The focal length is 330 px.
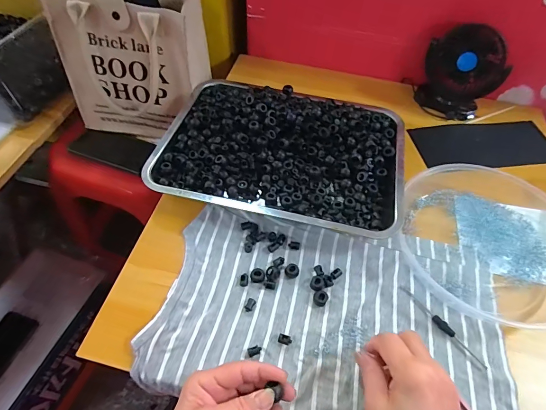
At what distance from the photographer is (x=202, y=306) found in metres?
0.383

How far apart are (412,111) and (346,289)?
1.239 feet

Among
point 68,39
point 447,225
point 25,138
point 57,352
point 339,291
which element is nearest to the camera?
point 339,291

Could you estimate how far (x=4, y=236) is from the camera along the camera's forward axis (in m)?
0.972

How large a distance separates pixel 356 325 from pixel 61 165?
576 millimetres

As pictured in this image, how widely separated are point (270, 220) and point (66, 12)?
0.435 meters

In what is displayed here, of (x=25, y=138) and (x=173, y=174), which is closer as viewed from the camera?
(x=173, y=174)

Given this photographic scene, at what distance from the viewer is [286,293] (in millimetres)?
394

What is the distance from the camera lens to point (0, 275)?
0.833 metres

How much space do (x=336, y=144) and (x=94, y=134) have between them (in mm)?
448

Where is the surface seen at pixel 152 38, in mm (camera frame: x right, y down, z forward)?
(-180, -248, 495)

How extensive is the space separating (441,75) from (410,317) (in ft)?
1.364

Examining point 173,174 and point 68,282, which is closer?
point 173,174

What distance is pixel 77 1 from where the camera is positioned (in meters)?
0.479

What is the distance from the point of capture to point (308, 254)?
425mm

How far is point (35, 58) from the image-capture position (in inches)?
23.39

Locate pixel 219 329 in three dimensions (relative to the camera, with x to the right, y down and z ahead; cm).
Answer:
(-6.0, 13.8, 37.0)

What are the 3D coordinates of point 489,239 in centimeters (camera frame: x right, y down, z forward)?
(28.7, 4.6, 43.9)

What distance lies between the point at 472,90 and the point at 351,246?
14.27 inches

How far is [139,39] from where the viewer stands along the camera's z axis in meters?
0.520

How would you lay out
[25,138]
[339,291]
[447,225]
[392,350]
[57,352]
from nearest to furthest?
[392,350], [339,291], [447,225], [25,138], [57,352]

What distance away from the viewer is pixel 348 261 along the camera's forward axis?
0.422 m

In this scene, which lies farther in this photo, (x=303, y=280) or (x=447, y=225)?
(x=447, y=225)
